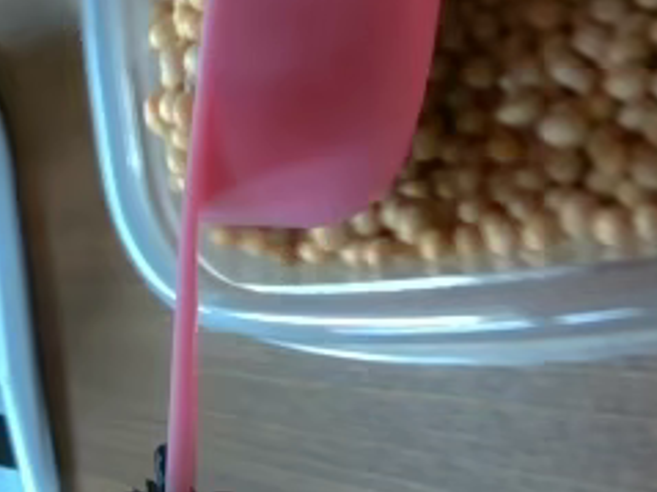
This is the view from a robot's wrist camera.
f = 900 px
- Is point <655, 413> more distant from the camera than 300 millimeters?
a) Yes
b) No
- b
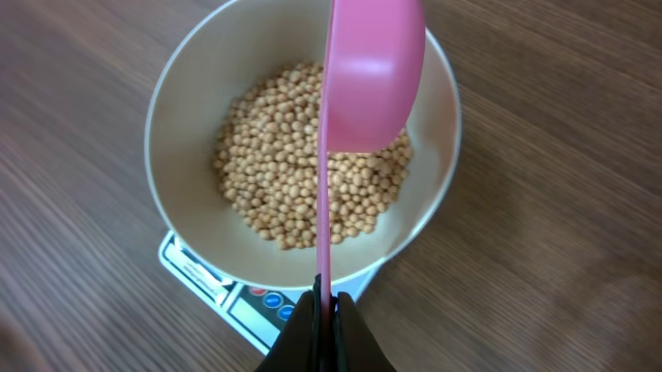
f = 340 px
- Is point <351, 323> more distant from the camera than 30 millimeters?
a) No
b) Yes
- b
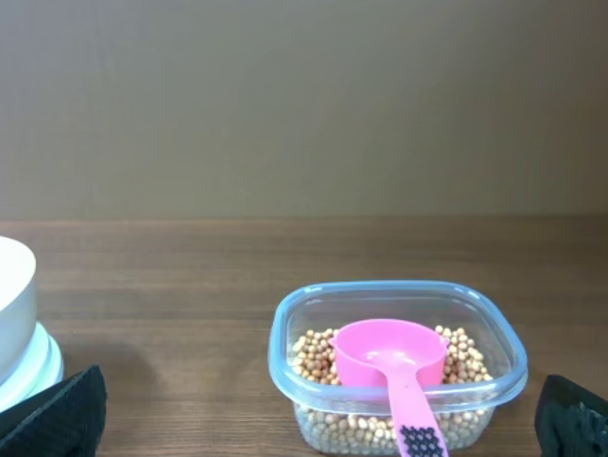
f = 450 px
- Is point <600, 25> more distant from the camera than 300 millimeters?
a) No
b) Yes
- b
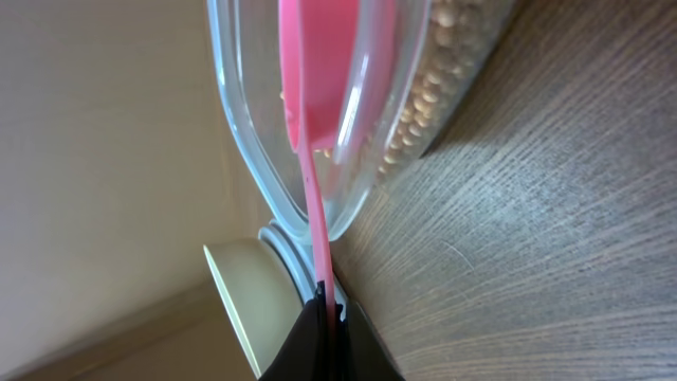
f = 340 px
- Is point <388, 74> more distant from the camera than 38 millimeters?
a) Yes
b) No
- a
